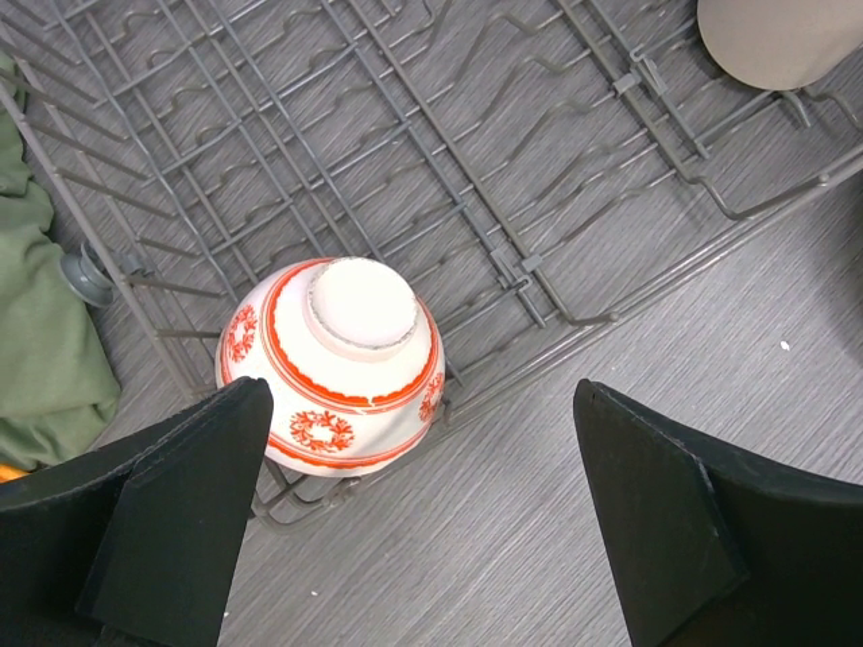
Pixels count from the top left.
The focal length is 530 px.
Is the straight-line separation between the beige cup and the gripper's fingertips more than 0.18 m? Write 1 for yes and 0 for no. 1
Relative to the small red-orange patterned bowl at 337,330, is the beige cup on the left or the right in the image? Right
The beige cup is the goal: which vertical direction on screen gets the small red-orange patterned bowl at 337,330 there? Up
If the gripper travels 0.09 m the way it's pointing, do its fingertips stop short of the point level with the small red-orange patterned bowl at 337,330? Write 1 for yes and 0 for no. 0
